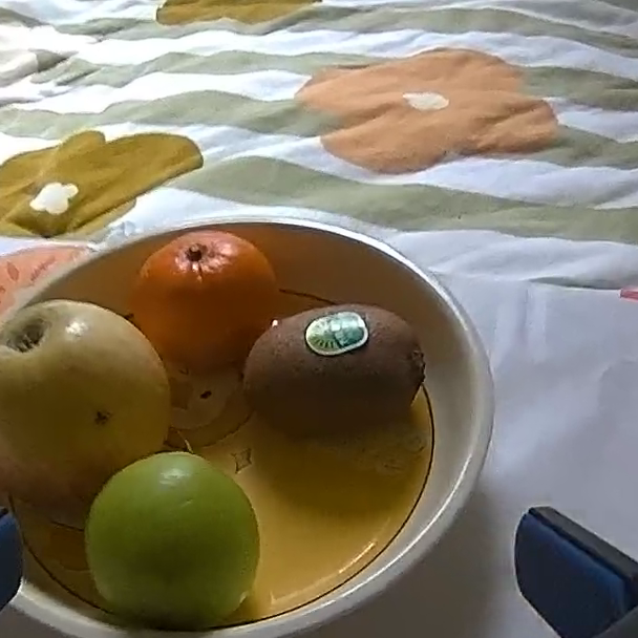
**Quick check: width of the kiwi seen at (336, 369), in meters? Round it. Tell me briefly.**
In reality, the kiwi seen at (336, 369) is 0.05 meters wide.

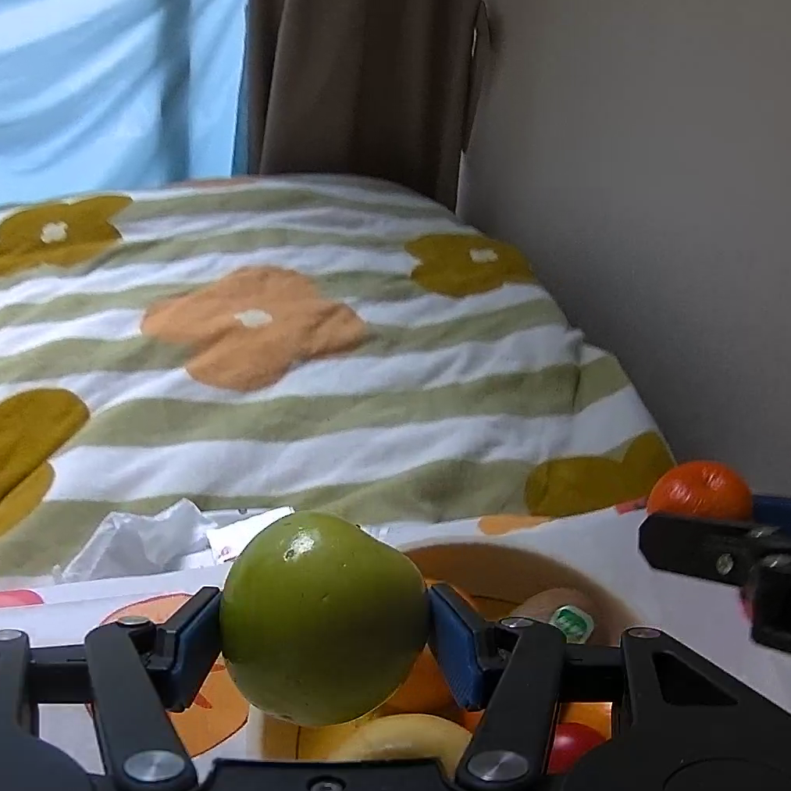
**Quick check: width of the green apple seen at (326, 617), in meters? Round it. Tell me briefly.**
In reality, the green apple seen at (326, 617) is 0.05 meters wide.

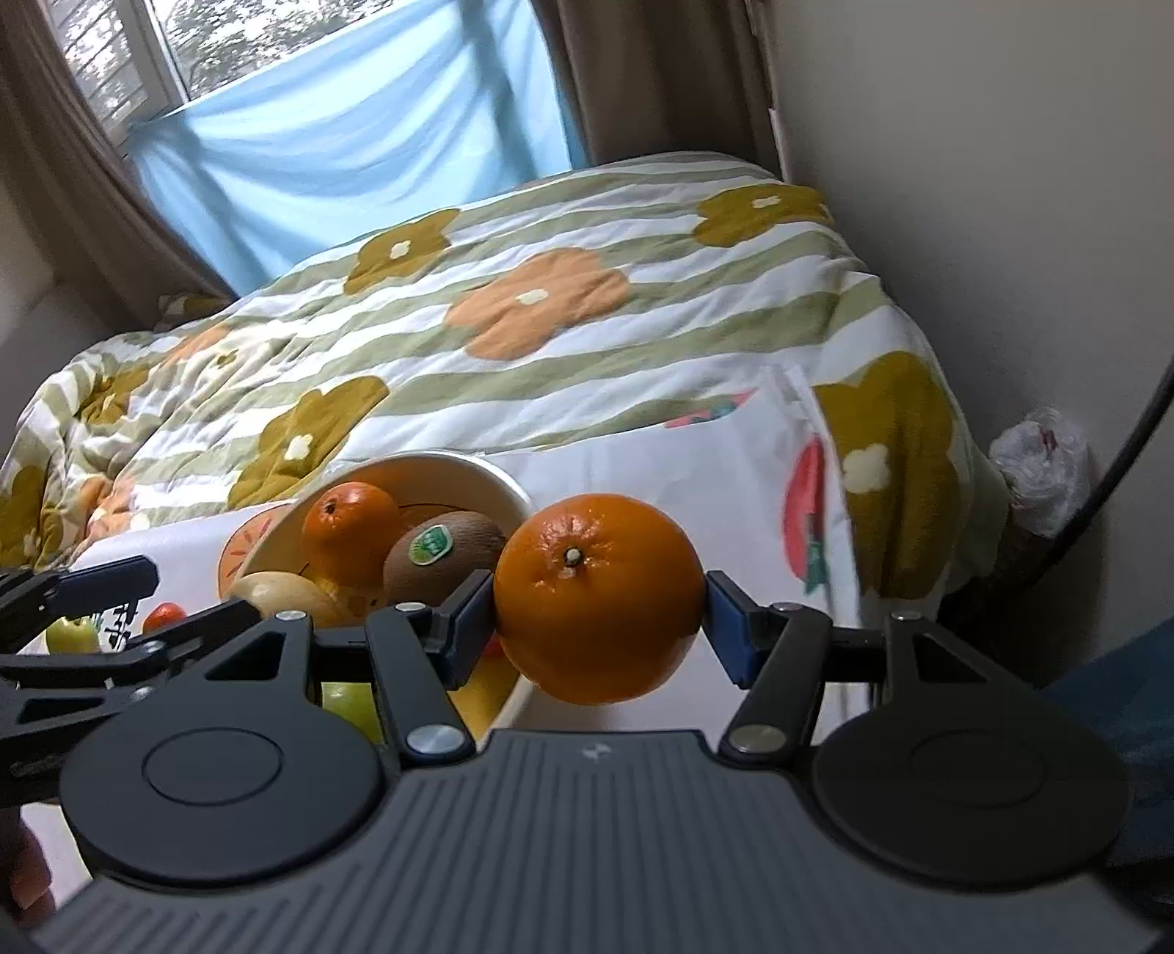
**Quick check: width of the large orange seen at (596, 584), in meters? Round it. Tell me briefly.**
In reality, the large orange seen at (596, 584) is 0.05 meters wide.

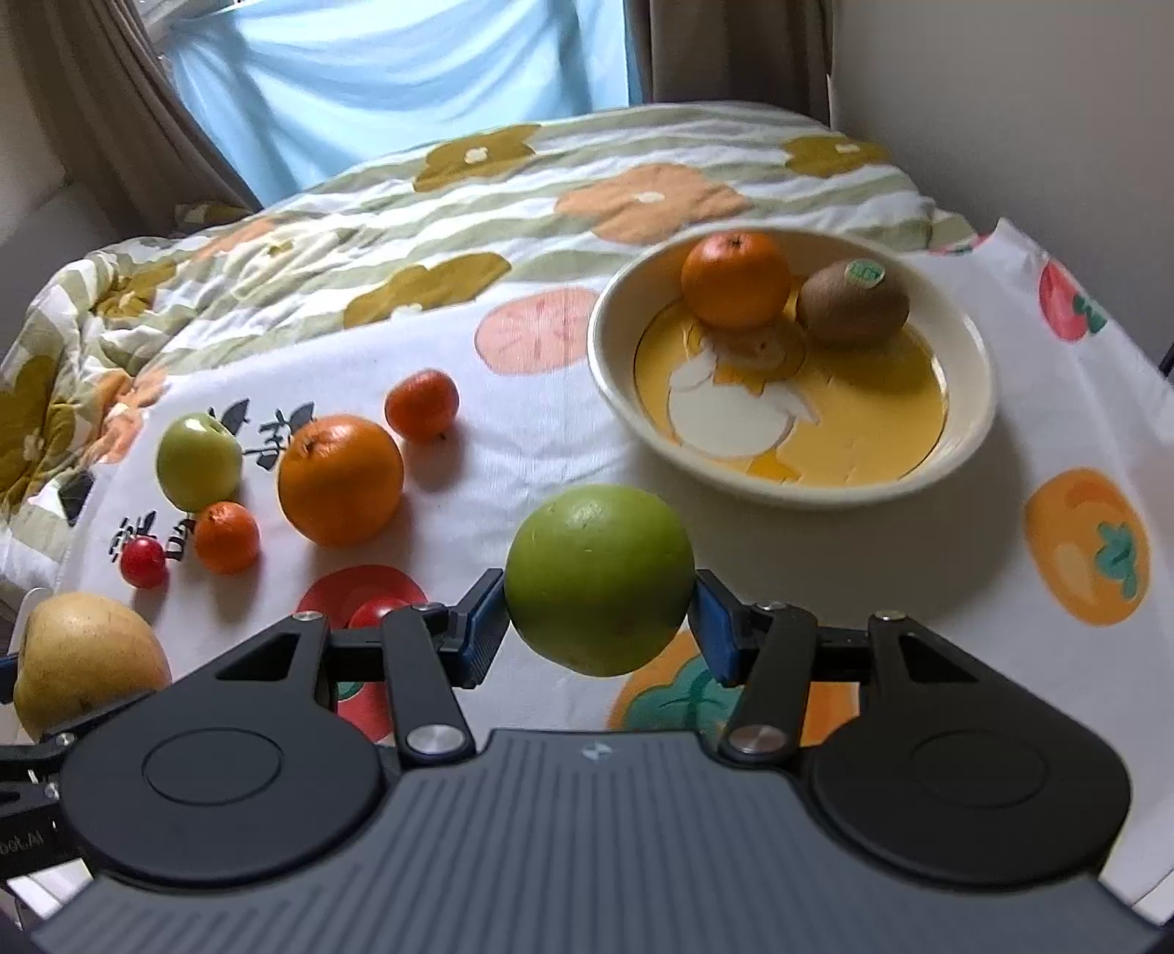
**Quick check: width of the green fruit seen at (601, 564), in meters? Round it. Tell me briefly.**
In reality, the green fruit seen at (601, 564) is 0.04 meters wide.

